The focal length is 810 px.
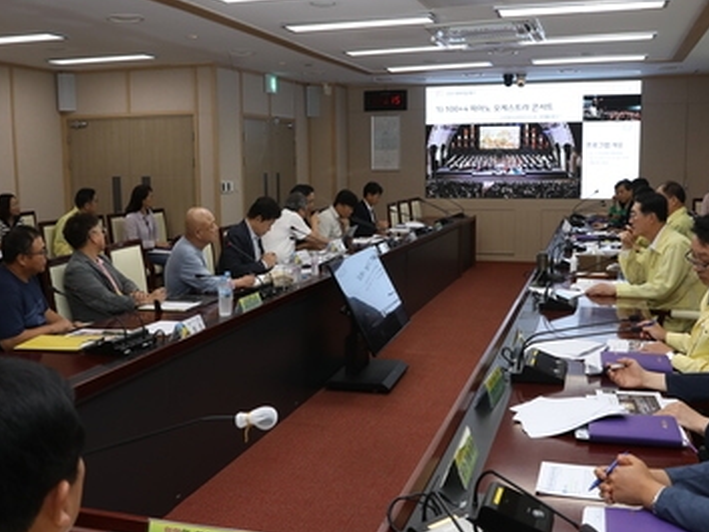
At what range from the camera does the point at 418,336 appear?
6.66m

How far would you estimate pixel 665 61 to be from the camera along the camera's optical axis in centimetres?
947

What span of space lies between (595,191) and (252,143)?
4868 mm

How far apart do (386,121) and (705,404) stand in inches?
390

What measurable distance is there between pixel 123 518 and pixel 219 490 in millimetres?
1874

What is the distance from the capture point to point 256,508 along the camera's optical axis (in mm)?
3245

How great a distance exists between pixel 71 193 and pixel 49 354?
726 centimetres

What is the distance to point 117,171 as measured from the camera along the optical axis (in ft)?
31.4

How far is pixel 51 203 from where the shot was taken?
9.48 metres

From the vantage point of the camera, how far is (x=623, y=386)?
2.54 meters

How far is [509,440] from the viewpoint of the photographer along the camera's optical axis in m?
2.09

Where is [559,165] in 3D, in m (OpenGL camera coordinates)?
(2.87, 1.41, -11.48)

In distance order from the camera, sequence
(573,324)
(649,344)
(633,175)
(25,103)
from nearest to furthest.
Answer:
(649,344) < (573,324) < (25,103) < (633,175)

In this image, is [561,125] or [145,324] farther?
[561,125]

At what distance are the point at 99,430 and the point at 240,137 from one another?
731cm

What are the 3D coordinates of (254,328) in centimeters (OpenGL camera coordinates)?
(-48, -30, -383)

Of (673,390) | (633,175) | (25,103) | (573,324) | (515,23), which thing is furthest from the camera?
(633,175)

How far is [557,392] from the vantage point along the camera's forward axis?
8.26 feet

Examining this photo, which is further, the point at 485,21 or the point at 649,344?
the point at 485,21

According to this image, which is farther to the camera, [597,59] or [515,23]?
[597,59]

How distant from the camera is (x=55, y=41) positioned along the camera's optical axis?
7088mm

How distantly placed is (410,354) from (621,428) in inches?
154

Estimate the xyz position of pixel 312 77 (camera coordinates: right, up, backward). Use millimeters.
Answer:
(-560, 2487, -10733)
